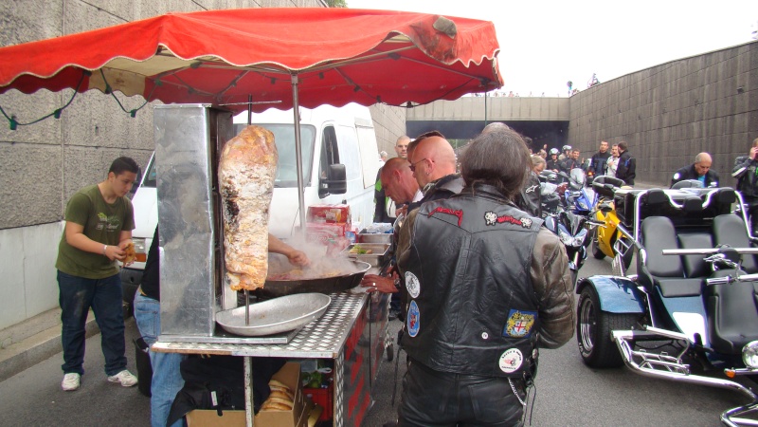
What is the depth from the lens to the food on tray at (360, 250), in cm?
442.2
